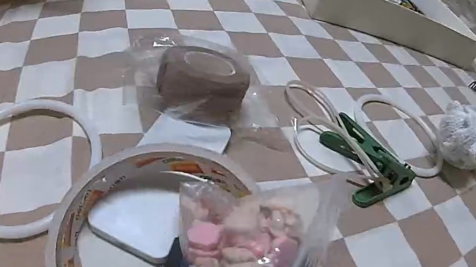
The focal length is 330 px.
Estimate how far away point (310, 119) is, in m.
0.205
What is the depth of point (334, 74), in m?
0.254
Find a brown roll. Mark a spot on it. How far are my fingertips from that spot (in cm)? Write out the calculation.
Where the fingertips would meet: at (233, 250), depth ≈ 13.1 cm
Brown roll: at (202, 83), depth ≈ 16.3 cm
Forward = object depth - fingertip depth = 16.3 - 13.1 = 3.2 cm
Right of the fingertips ≈ -1.5 cm
Down from the fingertips ≈ -7.6 cm
Distance = √(forward² + right² + down²) = √(3.2² + (-1.5)² + (-7.6)²) = 8.4 cm
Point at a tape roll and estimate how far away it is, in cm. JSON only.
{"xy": [146, 160], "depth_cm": 13.7}
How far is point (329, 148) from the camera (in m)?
0.191
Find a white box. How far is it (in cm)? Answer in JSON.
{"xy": [438, 32], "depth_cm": 33.0}
